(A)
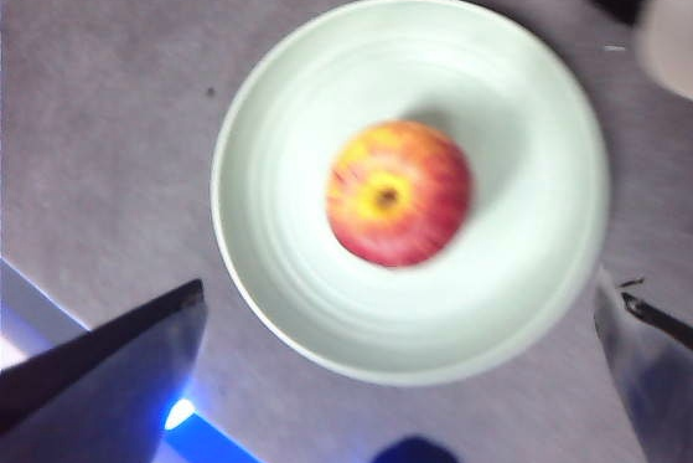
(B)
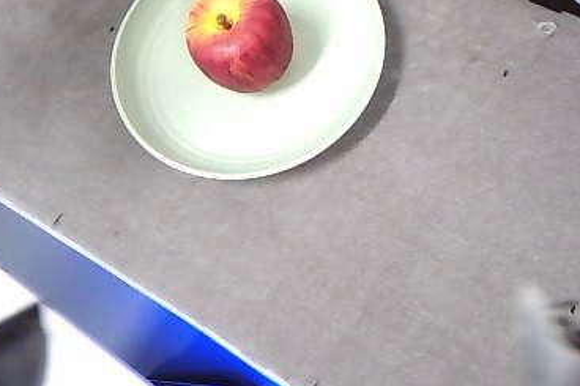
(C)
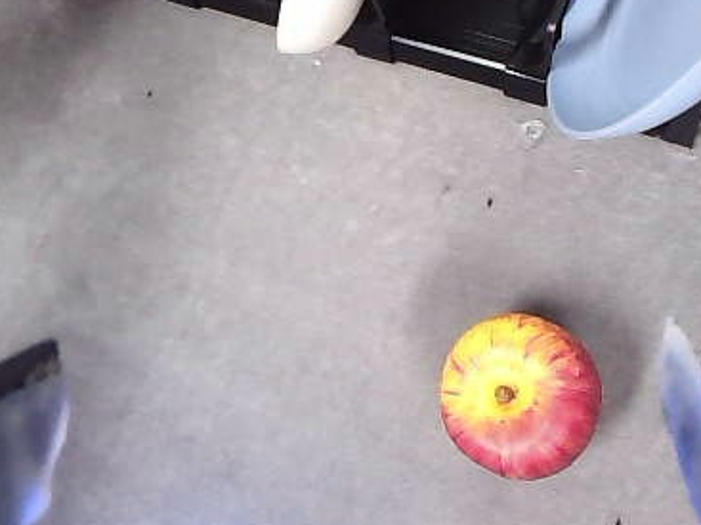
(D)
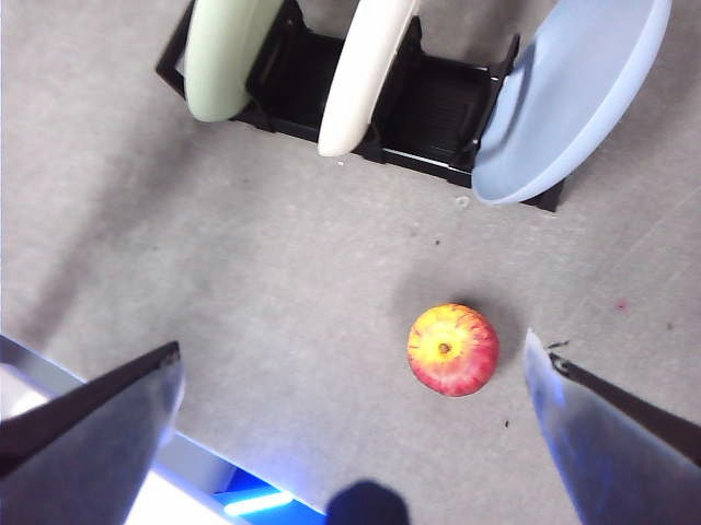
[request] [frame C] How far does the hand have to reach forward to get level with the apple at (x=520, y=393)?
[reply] Along the tool axis, the apple at (x=520, y=393) sits beyond the tool tip by 193mm.
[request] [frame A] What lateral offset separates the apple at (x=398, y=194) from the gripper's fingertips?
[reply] Laterally, the apple at (x=398, y=194) lies away from the gripper tips by 3mm left.
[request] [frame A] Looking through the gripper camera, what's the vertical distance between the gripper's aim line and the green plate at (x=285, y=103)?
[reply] In the wrist view, the vertical jog that puts the tool tip in line with the green plate at (x=285, y=103) is 6mm up.
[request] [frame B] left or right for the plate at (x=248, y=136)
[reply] Compared with the jaws, the plate at (x=248, y=136) is off to the left.
